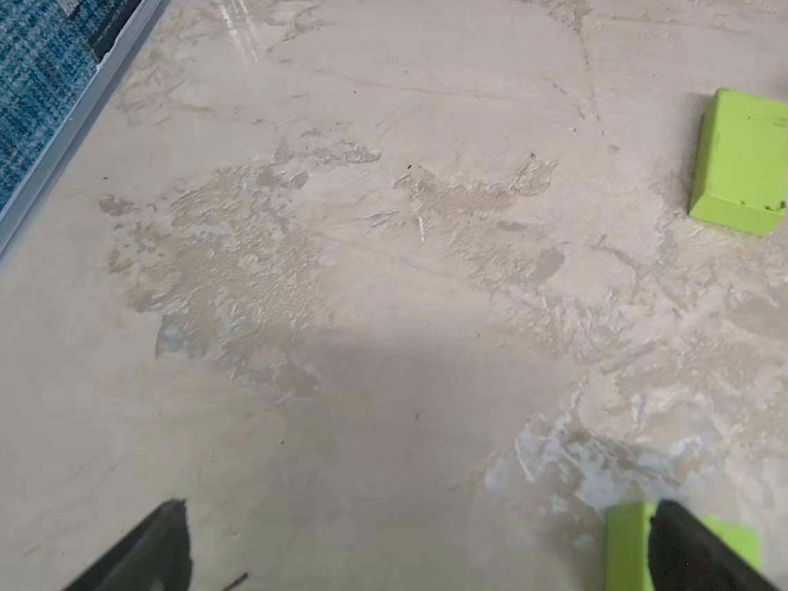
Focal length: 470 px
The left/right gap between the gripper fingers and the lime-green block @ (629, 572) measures 55 mm right.
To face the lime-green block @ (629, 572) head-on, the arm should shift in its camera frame down.
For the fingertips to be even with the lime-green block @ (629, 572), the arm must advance 12 mm.
